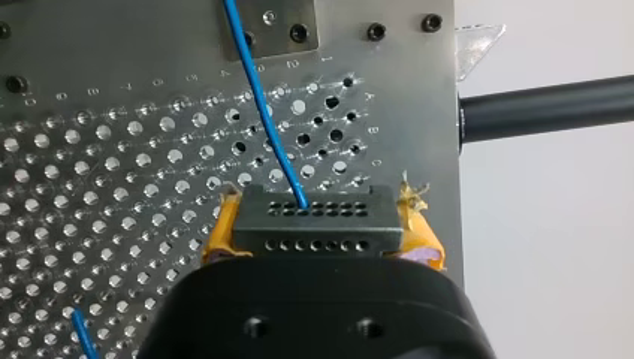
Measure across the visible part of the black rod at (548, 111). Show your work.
Real size ≈ 3.0 cm
Edge pixels: (545, 87), (551, 130)
Size in the image = √((551 − 545)² + (130 − 87)²) = 43 px
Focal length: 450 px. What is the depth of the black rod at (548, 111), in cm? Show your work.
Distance = focal length × real size / size in the image = 450 × 3.0 / 43 = 31.4 cm
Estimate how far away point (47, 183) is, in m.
0.288
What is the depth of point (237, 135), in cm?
27.4
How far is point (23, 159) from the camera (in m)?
0.283
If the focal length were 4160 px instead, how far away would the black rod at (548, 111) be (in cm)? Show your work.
Distance = focal length × real size / size in the image = 4160 × 3.0 / 43 = 290.2 cm
